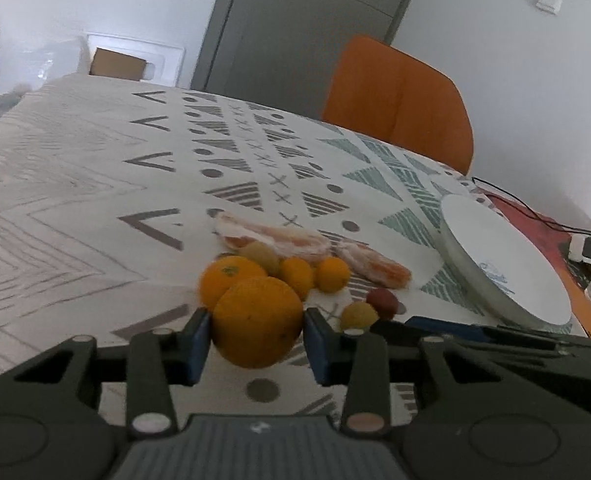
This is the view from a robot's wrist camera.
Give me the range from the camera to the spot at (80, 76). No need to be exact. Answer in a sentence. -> The spot at (80, 76) appears at a camera distance of 39 cm.
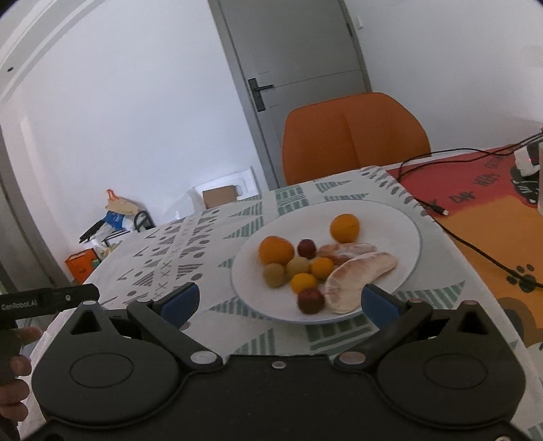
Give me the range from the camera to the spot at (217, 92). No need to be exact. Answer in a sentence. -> The spot at (217, 92) appears at a camera distance of 151 cm.
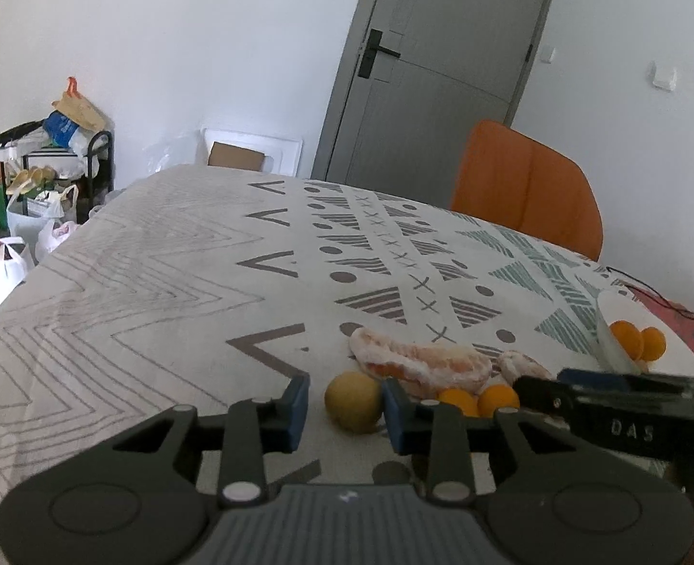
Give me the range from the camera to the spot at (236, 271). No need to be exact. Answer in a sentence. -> The spot at (236, 271) appears at a camera distance of 23 cm.
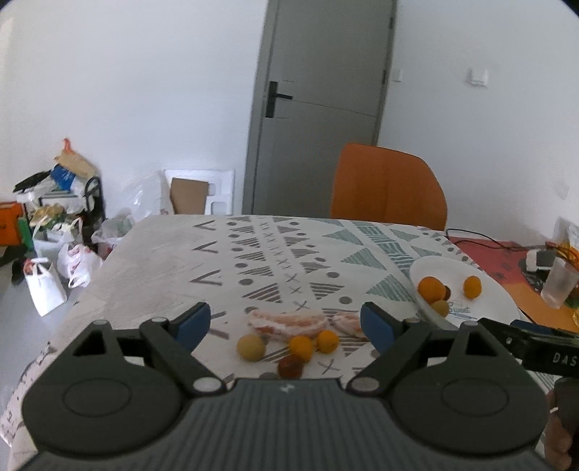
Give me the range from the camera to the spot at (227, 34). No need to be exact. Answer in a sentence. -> The spot at (227, 34) appears at a camera distance of 124 cm.
